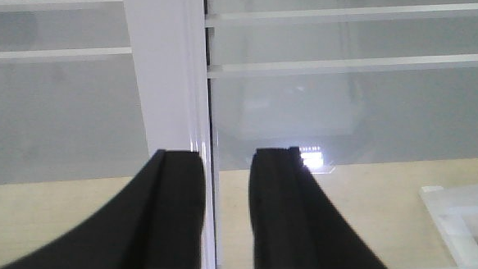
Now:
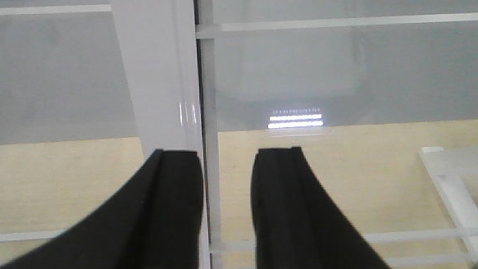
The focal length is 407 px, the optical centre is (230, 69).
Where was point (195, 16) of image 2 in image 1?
[207, 58]
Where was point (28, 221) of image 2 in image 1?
hidden
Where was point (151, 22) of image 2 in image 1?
[165, 64]
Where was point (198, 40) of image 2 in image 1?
[209, 80]
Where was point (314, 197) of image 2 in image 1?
on the gripper
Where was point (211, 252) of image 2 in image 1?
out of view
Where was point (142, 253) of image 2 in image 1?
on the gripper
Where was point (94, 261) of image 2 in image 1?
on the gripper
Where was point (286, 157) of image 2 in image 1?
on the gripper
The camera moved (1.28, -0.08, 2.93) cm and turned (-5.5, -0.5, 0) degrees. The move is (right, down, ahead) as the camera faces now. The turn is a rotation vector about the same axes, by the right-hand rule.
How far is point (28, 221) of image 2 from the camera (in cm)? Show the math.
Same point in image 1: hidden, so can't triangulate
Estimated depth ≈ 92.9 cm
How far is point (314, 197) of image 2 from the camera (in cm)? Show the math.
Same point in image 1: it moves with the camera, so can't triangulate
Estimated depth ≈ 8.9 cm
